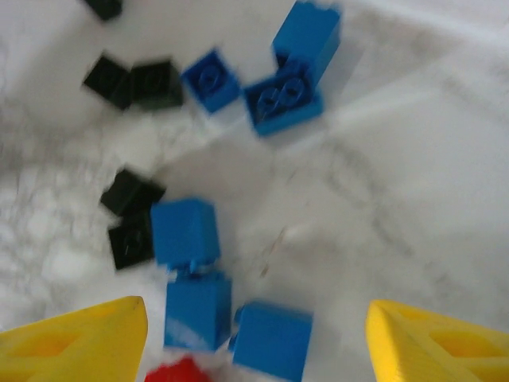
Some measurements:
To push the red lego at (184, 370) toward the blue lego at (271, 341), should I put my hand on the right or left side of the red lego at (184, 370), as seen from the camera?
left
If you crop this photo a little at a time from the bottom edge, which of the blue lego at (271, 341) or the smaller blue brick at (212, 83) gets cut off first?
the blue lego
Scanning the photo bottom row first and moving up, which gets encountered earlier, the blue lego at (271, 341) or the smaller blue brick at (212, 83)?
the blue lego
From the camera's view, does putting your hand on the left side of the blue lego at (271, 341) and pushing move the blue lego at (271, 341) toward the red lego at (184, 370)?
no
